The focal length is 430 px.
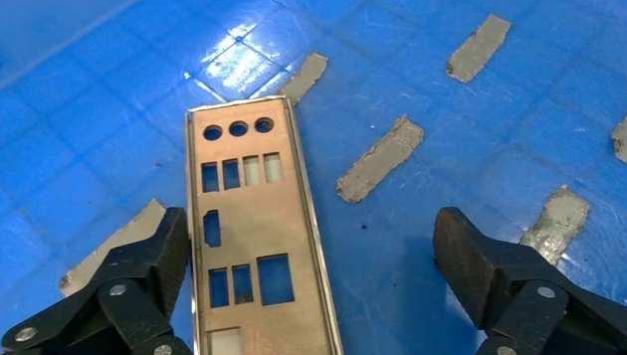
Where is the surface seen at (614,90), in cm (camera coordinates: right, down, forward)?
(13.0, -3.7, 19.9)

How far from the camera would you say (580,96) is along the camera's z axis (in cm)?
19.8

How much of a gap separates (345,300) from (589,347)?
74mm

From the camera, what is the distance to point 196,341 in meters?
0.142

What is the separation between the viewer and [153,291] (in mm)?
117

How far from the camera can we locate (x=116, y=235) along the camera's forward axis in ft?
0.547

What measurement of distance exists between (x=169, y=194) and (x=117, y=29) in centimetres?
11.0

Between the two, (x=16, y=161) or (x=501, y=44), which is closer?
(x=16, y=161)

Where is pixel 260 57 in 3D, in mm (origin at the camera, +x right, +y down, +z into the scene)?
(-27, -59, 215)

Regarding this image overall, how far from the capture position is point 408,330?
14.8 centimetres

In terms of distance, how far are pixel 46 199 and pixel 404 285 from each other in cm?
15.1

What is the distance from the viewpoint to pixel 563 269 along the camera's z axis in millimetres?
157

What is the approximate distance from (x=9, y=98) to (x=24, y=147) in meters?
0.035

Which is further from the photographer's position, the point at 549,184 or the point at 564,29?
the point at 564,29

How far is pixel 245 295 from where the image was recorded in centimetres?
15.3

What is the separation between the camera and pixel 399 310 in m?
0.152
